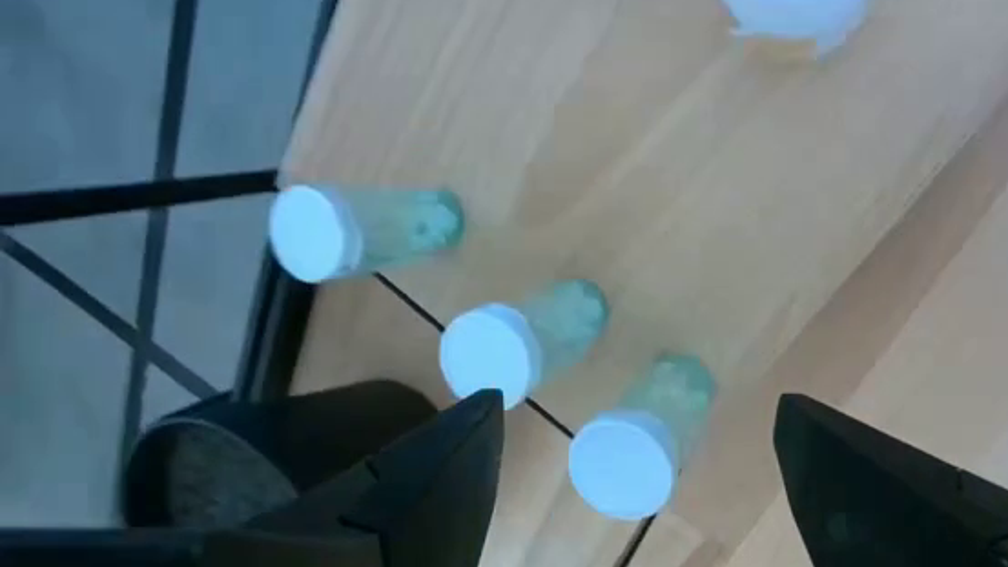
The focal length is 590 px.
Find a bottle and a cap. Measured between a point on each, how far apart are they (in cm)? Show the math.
Bottle: pixel (347, 232), depth ≈ 15.6 cm
Cap: pixel (622, 454), depth ≈ 13.8 cm
Gap across the image ≈ 9.0 cm
Depth gap = 15.6 − 13.8 = 1.8 cm
Total distance = √(gap across the image² + depth gap²) = √(9.0² + 1.8²) = 9.2 cm
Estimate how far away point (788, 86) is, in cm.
16.2
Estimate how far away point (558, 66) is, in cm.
18.3
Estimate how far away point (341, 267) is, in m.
0.158
